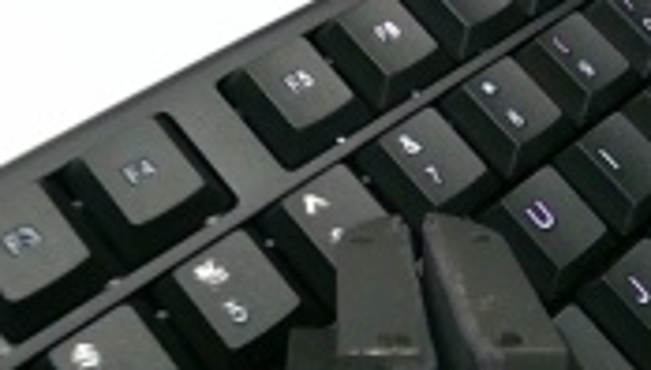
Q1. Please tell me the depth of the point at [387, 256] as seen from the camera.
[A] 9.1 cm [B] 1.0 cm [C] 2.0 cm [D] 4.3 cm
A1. [A]

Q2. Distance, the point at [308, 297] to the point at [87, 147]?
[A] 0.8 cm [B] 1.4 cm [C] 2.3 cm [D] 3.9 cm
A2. [D]

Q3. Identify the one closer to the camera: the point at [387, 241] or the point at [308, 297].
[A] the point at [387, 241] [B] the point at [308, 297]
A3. [A]

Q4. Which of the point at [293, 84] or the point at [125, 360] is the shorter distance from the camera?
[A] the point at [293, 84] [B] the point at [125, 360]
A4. [B]

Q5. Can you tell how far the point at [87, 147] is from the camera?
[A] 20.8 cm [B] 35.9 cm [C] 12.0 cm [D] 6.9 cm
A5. [C]

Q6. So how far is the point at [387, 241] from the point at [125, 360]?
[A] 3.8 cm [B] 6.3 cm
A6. [A]

